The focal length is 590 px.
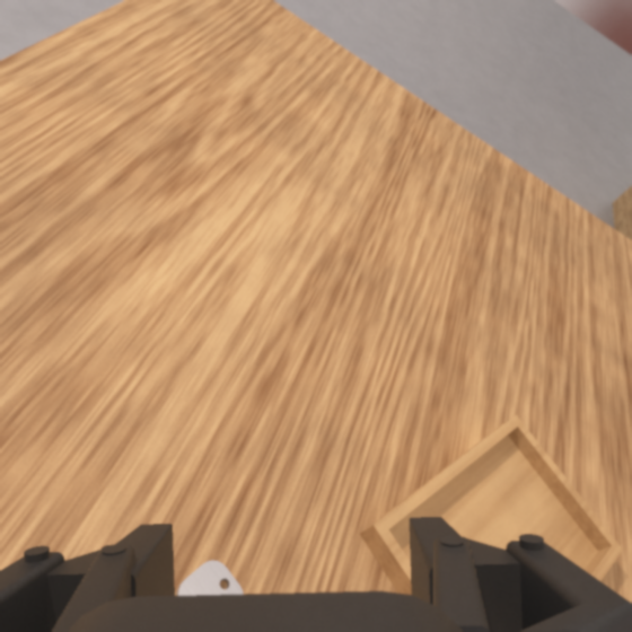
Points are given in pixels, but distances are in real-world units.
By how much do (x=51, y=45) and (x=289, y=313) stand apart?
0.23 m

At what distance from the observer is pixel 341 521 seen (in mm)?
260

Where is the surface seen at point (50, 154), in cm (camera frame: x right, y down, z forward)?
(-14.0, -8.5, 31.1)

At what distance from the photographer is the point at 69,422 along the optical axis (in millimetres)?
233

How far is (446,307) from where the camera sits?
38.4cm

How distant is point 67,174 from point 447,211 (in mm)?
275

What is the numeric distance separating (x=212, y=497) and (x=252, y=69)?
33.6 cm

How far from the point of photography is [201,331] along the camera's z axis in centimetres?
28.7

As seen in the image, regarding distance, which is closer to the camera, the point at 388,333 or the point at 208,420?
the point at 208,420

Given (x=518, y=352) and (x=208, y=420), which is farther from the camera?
(x=518, y=352)

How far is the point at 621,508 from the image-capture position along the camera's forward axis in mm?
346

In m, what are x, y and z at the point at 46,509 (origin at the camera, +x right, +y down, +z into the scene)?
(-0.097, 0.070, 0.212)

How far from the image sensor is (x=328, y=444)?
28.2 cm

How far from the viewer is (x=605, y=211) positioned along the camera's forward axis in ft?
7.21

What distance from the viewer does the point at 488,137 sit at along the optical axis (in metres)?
2.12

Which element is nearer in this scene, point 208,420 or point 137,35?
point 208,420

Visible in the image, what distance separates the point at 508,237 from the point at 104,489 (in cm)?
36.6

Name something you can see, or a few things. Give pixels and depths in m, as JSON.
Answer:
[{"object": "tray", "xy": [498, 507], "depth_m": 0.301}]
